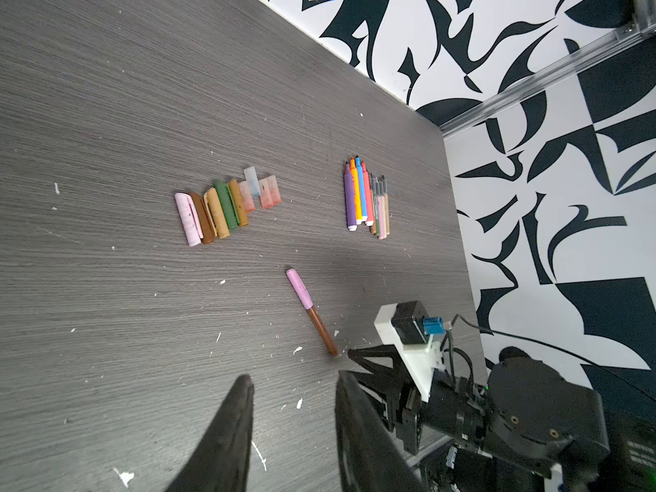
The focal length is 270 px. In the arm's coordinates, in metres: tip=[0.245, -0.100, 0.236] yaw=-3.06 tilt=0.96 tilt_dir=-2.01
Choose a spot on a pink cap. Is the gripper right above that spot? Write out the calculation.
Pink cap: at (292, 274)
Where the gripper would land: (154, 356)
Error right in the image ≈ 0.159 m
Error up in the image ≈ 0.092 m
Image right, in the arm's axes = (cos(yaw), sin(yaw)) = (cos(-3.06), sin(-3.06)) = (-0.997, -0.082)
Image up, in the arm's axes = (-sin(yaw), cos(yaw)) = (0.082, -0.997)
Move = error right × image right + error up × image up = 0.159 × (-0.997, -0.082) + 0.092 × (0.082, -0.997) = (-0.151, -0.105) m
New position = tip + move = (0.245, -0.100) + (-0.151, -0.105) = (0.094, -0.205) m
Length of the move = √((-0.151)² + (-0.105)²) = 0.184 m
Lined up (within 0.02 m)? 0.184 ≥ 0.02, so no
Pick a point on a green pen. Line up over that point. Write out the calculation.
Green pen: at (224, 193)
Where the gripper would land: (154, 356)
Error right in the image ≈ 0.051 m
Error up in the image ≈ 0.173 m
Image right, in the arm's axes = (cos(yaw), sin(yaw)) = (cos(-3.06), sin(-3.06)) = (-0.997, -0.082)
Image up, in the arm's axes = (-sin(yaw), cos(yaw)) = (0.082, -0.997)
Move = error right × image right + error up × image up = 0.051 × (-0.997, -0.082) + 0.173 × (0.082, -0.997) = (-0.037, -0.177) m
New position = tip + move = (0.245, -0.100) + (-0.037, -0.177) = (0.208, -0.277) m
Length of the move = √((-0.037)² + (-0.177)²) = 0.181 m
Lined up before moving (within 0.02 m)? 0.181 ≥ 0.02, so no
